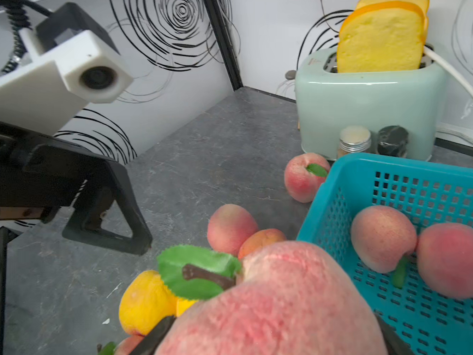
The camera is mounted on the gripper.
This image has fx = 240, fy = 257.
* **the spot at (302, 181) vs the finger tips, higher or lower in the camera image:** Higher
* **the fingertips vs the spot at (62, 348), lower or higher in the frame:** Higher
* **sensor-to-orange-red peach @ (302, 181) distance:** 0.367 m
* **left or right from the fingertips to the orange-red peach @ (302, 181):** Right
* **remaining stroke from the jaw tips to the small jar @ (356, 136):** 0.250 m
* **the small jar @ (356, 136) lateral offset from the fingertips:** Right: 0.116 m
